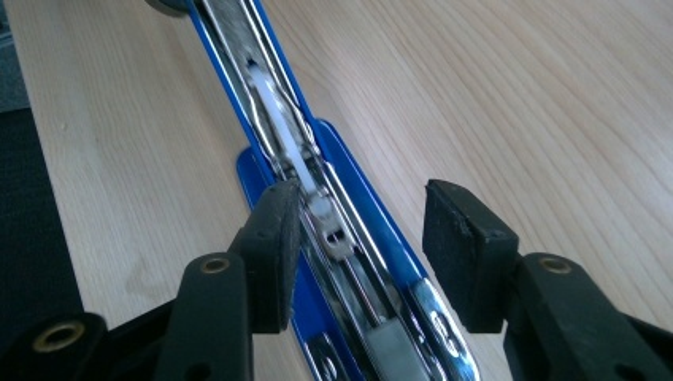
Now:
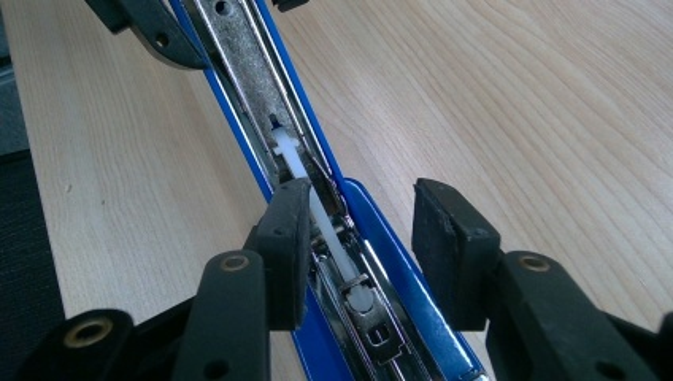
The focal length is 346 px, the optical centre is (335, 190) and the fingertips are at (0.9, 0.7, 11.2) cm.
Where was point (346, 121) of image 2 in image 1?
[322, 72]
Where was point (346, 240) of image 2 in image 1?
[313, 166]
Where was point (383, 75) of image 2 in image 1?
[357, 31]
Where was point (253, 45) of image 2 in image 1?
out of view
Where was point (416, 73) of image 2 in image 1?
[387, 30]
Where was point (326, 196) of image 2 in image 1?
[295, 127]
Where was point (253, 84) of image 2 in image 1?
[230, 26]
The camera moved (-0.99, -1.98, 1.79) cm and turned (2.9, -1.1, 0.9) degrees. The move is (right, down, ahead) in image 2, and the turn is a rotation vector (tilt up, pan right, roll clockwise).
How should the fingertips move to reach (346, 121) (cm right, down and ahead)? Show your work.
Same point in image 1: (322, 72)
Lens distortion: small
Without the rotation = (322, 72) rotated by (-2.9, 1.1, -0.9) degrees = (327, 91)
Shift in y = 91 - 121 = -30 px
Pixels from centre = 91 - 190 = -99 px
Depth = (focal length · move down - pixels from centre · move ahead) / shift = (346 · (-1.98) - (-99) · 1.79) / (-30) = (-685.08 - (-177.21)) / (-30) = -507.87 / (-30) = 16.9 cm
Right of the camera = (x - centre x) · depth / focal length = (346 - 335) · 16.9 / 346 = 0.5 cm
Down from the camera = (y - centre y) · depth / focal length = (121 - 190) · 16.9 / 346 = -3.4 cm
From the fingertips = (right, down, depth) - fingertips = (0.5, -3.4, 16.9) - (0.9, 0.7, 11.2) = (-0.4, -4.1, 5.7) cm
Is that point where the fingertips would close? no
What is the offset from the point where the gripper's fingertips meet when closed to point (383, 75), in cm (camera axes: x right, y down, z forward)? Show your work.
Same point in image 1: (357, 31)
Lens distortion: small
Without the rotation = (357, 31) rotated by (-2.9, 1.1, -0.9) degrees = (361, 51)
Shift in y = 51 - 75 = -24 px
Pixels from centre = 51 - 190 = -139 px
Depth = (focal length · move down - pixels from centre · move ahead) / shift = (346 · (-1.98) - (-139) · 1.79) / (-24) = (-685.08 - (-248.81)) / (-24) = -436.27 / (-24) = 18.2 cm
Right of the camera = (x - centre x) · depth / focal length = (383 - 335) · 18.2 / 346 = 2.5 cm
Down from the camera = (y - centre y) · depth / focal length = (75 - 190) · 18.2 / 346 = -6.0 cm
From the fingertips = (right, down, depth) - fingertips = (2.5, -6.0, 18.2) - (0.9, 0.7, 11.2) = (1.6, -6.7, 7.0) cm
Is that point where the fingertips would close? no
